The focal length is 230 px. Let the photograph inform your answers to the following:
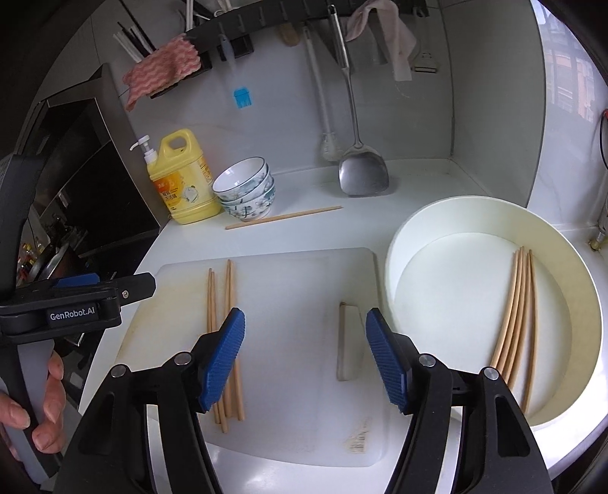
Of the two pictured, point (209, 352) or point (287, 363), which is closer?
point (209, 352)

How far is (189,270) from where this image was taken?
0.382 meters

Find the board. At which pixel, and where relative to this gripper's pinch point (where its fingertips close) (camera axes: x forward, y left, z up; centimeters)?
(289, 289), offset (17.6, 2.2, -0.3)

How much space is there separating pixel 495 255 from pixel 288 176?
17.59 inches

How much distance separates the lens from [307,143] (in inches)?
18.26

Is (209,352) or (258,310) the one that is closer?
(209,352)

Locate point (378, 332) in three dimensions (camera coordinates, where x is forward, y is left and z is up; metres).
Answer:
(0.096, -0.032, -0.032)

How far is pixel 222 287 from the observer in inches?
13.03

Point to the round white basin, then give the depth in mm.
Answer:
(475, 217), 267 mm

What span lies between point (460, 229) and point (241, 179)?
419 mm

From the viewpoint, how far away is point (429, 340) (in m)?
0.202

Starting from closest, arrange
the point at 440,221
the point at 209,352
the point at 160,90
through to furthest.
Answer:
the point at 209,352, the point at 440,221, the point at 160,90

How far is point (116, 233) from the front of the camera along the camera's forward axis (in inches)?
22.67

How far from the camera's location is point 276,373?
226 mm

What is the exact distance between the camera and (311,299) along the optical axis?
28.8cm

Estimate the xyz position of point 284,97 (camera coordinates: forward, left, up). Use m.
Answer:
(0.390, 0.043, 0.330)

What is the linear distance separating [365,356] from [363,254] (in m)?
0.149

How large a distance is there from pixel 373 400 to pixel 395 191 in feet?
1.285

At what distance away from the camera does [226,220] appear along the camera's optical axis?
498mm
